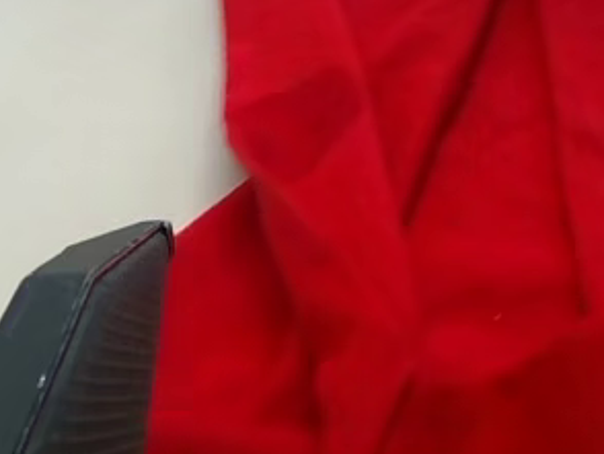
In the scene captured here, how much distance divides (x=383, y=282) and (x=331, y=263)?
0.012 meters

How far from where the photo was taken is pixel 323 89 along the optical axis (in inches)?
9.21

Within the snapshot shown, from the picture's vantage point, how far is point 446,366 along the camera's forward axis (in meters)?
0.168

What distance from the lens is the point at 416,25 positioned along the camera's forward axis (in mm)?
261

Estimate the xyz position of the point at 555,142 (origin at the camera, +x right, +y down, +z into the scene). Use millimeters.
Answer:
(72, -24, 225)

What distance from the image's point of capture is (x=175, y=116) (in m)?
0.252

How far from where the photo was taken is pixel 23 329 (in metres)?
0.070

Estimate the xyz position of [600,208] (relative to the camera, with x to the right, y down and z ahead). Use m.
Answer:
(0.076, -0.005, 0.204)

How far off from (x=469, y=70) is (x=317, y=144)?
0.205 feet

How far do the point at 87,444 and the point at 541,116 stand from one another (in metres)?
0.194

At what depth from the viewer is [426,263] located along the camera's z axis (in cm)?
19.5

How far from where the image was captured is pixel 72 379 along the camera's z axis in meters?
0.067

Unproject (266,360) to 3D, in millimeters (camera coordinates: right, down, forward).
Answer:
(-7, 28, 172)

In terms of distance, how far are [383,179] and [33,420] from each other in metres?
0.153

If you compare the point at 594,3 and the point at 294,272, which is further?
the point at 594,3

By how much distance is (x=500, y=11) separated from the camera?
0.271 m

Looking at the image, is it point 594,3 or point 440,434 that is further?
point 594,3

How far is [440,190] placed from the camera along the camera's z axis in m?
0.216

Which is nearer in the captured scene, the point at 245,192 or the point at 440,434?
the point at 440,434

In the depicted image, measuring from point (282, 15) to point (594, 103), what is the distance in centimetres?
10.5

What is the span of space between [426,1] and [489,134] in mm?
64
